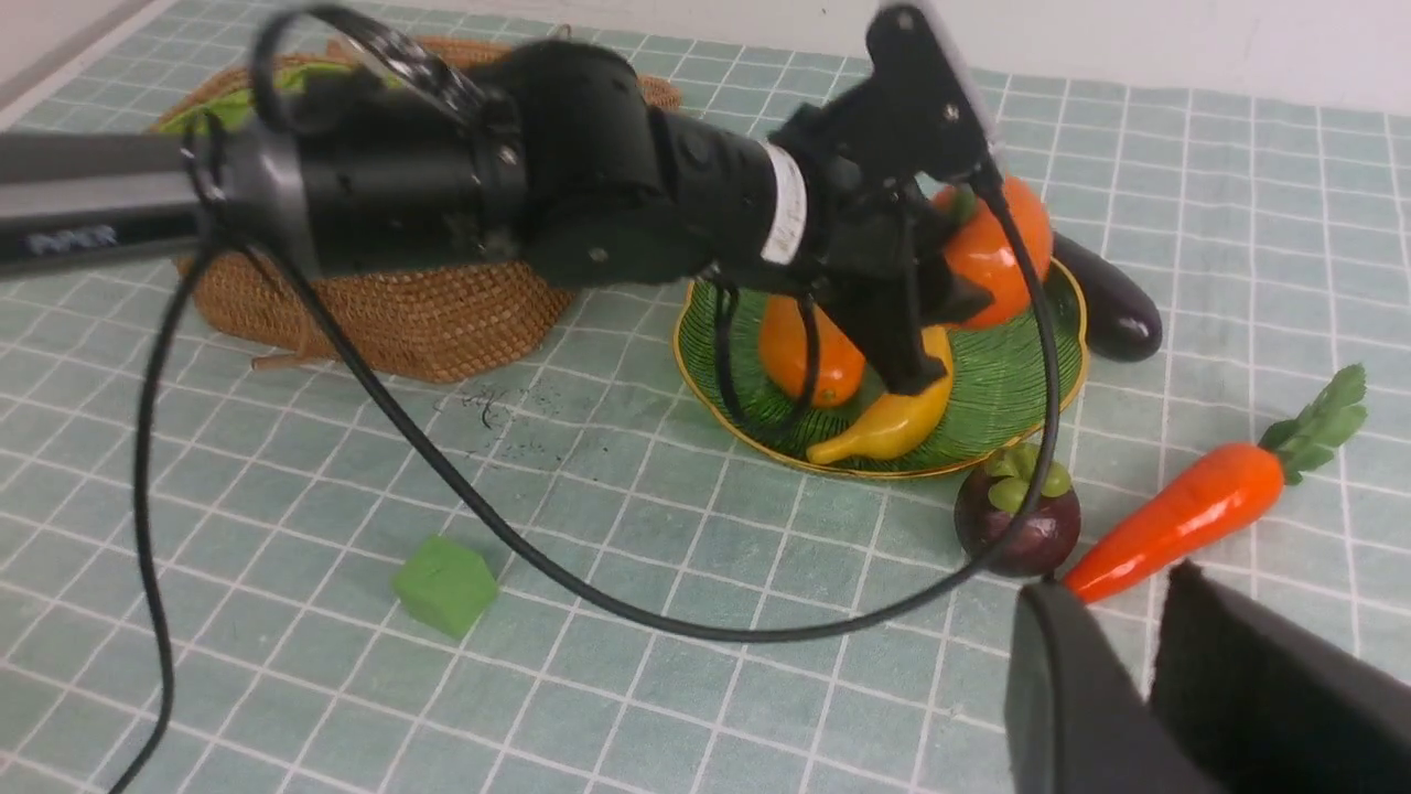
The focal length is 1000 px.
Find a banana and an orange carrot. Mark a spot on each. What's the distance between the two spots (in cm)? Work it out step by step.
Banana: at (898, 420), depth ≈ 55.5 cm
Orange carrot: at (1227, 489), depth ≈ 51.4 cm
Gap in the image plane ≈ 16.4 cm
Depth gap = 55.5 − 51.4 = 4.1 cm
Straight-line distance = √(gap in the image plane² + depth gap²) = √(16.4² + 4.1²) = 16.9 cm
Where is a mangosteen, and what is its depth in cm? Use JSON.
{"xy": [1036, 553], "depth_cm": 50.3}
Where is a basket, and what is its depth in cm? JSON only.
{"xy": [443, 323], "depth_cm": 61.5}
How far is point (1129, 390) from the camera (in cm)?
61.8
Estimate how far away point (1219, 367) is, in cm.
62.5
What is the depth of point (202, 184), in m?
0.291
